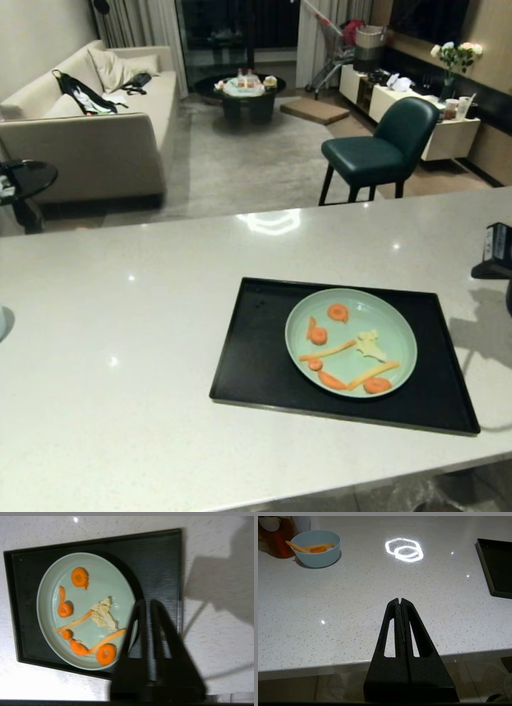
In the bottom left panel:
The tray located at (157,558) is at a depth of 0.251 m.
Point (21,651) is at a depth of 0.391 m.
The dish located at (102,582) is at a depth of 0.283 m.
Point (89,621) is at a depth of 0.311 m.
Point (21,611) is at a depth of 0.372 m.
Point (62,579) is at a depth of 0.310 m.
